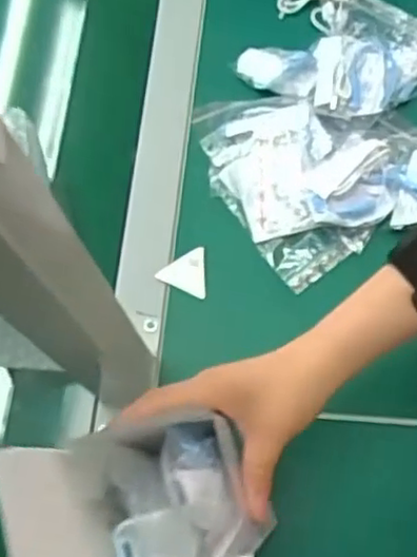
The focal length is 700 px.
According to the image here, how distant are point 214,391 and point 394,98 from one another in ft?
1.126

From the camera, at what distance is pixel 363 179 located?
564mm

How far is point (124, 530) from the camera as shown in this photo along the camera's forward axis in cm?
34.1

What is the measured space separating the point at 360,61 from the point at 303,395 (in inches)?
12.95

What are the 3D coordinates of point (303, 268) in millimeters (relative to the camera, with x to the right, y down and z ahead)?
(79, -7, 560)

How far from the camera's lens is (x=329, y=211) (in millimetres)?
550

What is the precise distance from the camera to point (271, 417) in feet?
1.256

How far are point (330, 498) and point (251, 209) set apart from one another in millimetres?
234

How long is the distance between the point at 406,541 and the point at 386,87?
1.213 ft

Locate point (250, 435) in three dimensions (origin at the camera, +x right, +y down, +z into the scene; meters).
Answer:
(0.024, 0.087, 0.381)

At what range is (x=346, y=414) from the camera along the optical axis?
508 mm

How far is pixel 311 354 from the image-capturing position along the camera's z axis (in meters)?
0.387

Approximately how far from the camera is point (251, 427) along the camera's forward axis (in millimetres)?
382

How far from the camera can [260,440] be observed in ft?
1.250

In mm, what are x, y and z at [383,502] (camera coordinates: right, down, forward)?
(130, 166, 496)

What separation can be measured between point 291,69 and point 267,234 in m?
0.146

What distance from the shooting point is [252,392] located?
0.384 metres
